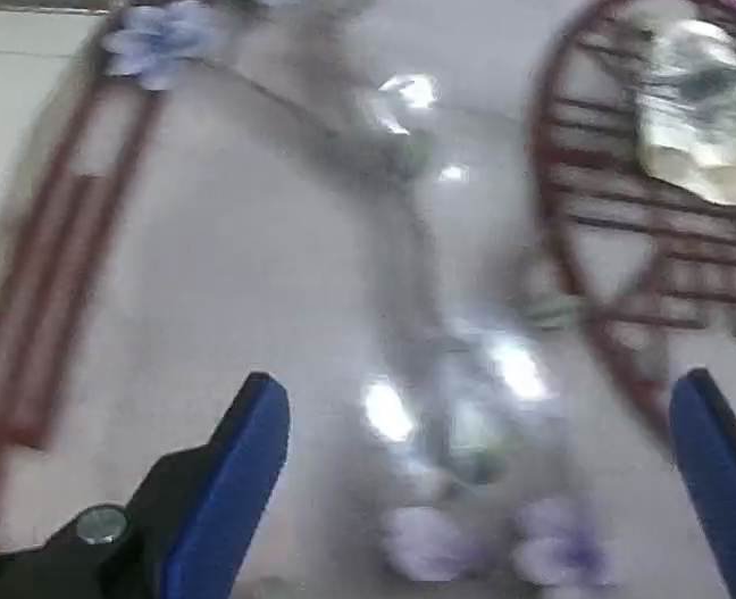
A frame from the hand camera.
Query: I'd like the distance from the camera to the table @ <308, 217>. Measure in mm.
Result: 297
Query: What distance separates the surface at <211, 467> from the camera? Measure in mm.
Result: 96
Query: Let me know the depth of the surface at <442, 254>. Measure in mm.
Result: 294
Query: Compute the depth of the surface at <158, 483> in camera coordinates. Measure in mm.
Result: 93
Query: Compute the depth of the surface at <691, 398> in camera coordinates. Measure in mm.
Result: 105
Query: What's the depth to the surface at <264, 281>? Measure in mm.
Result: 281
